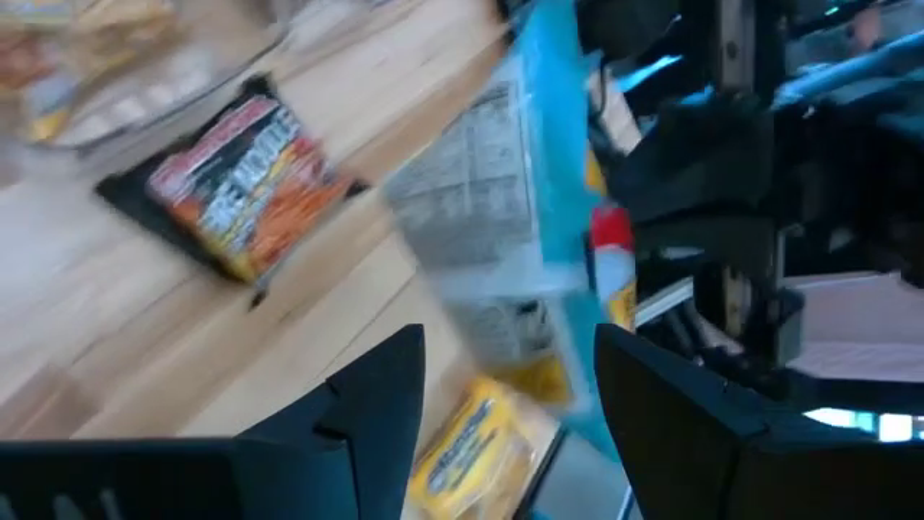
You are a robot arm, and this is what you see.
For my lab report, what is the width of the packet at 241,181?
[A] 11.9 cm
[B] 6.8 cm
A
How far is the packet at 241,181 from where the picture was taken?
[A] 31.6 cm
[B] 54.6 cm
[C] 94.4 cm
A
